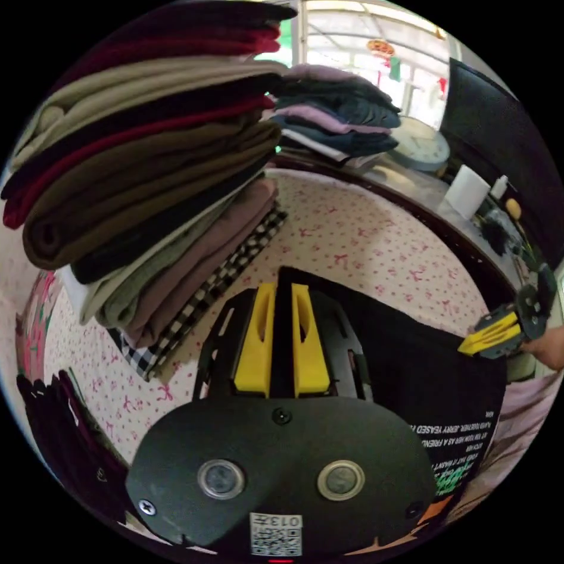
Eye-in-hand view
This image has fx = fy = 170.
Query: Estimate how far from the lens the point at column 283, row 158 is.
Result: The point at column 283, row 158 sits about 16 in away.
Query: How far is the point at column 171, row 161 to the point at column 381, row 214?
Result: Close to 14 in.
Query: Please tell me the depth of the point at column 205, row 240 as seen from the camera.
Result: I'd estimate 7 in.
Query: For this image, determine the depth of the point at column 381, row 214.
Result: About 12 in.
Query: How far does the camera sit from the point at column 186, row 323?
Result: The point at column 186, row 323 sits about 7 in away.
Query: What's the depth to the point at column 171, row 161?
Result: Approximately 4 in.
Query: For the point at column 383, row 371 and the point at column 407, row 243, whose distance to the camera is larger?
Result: The point at column 407, row 243 is deeper.
